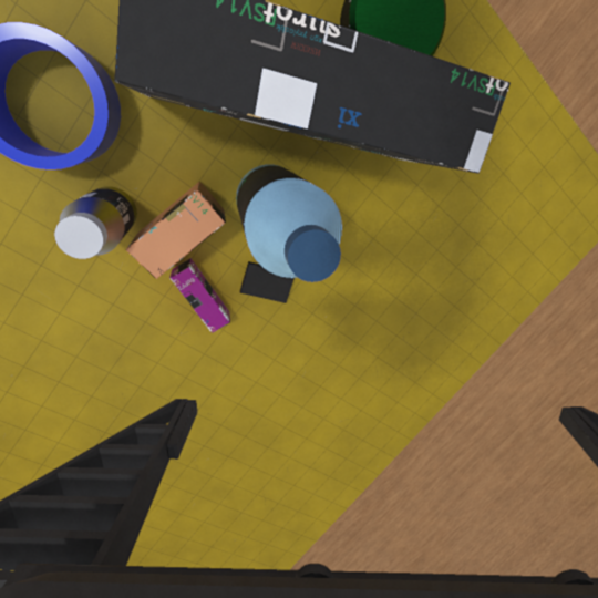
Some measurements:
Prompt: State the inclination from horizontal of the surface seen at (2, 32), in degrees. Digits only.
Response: 0

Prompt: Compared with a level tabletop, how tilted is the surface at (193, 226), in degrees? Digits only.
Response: 0

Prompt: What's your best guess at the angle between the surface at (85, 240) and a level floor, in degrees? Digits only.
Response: 0

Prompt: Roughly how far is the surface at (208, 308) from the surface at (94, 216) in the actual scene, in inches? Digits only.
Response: 5.5

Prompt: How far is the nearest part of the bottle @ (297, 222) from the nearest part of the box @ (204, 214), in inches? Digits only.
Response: 0.5

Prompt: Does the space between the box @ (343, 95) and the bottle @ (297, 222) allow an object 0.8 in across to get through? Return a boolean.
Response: True

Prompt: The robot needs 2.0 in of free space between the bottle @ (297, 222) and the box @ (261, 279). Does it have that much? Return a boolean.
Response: False

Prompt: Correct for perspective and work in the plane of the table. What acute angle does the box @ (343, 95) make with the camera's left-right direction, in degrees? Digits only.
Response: 12

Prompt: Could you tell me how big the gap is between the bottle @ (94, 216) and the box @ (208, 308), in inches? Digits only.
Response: 2.1

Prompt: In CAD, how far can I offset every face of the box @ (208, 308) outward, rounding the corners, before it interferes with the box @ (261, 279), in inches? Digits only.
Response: 0.8

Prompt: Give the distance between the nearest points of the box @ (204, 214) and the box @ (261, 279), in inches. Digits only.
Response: 2.2

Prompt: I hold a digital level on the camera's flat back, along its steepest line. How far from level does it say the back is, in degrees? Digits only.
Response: 25

